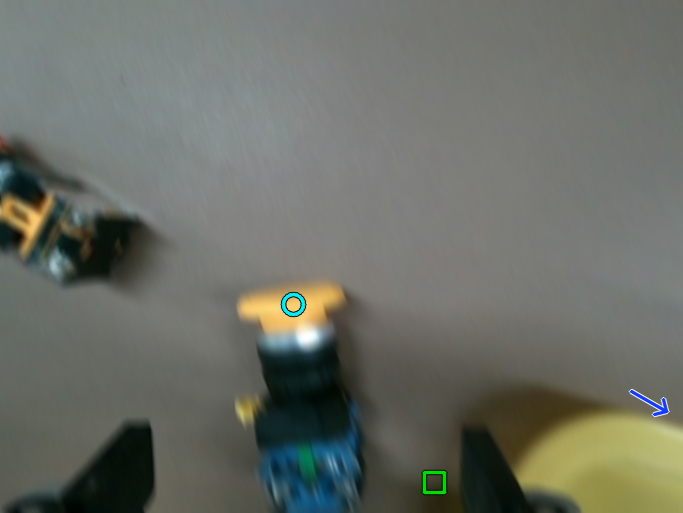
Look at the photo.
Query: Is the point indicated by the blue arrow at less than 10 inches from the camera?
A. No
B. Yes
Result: B
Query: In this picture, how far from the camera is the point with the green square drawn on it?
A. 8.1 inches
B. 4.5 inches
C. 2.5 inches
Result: A
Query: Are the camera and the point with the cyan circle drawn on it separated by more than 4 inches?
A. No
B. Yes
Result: B
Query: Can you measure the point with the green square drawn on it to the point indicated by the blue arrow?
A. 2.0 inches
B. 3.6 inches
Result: B
